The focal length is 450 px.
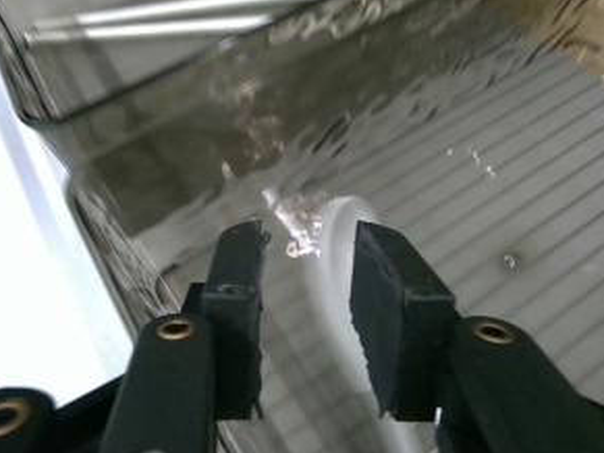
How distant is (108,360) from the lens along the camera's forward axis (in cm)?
16.7

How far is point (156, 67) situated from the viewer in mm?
239

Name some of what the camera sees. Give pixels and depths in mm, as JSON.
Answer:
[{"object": "white spoon-like utensil", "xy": [333, 256], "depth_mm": 187}]

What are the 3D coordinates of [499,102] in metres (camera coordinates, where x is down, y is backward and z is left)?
(-0.060, -0.226, -0.095)

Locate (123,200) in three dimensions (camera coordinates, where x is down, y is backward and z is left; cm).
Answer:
(-1.0, -16.7, 6.8)

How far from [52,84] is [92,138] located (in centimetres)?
13.2

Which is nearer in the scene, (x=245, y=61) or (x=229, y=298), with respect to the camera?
(x=229, y=298)

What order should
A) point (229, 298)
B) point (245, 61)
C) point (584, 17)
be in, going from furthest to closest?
point (584, 17) → point (245, 61) → point (229, 298)

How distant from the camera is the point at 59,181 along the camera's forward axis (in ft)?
0.68

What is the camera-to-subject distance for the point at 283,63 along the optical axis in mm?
164

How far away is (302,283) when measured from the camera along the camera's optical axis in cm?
18.1

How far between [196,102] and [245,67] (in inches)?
0.83

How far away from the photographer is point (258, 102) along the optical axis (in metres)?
0.17

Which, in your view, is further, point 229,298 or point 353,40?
point 353,40

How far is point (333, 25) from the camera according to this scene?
16.3cm

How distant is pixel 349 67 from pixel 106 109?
10.3 centimetres

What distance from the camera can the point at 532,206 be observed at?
199 mm

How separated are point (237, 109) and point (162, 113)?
33 mm
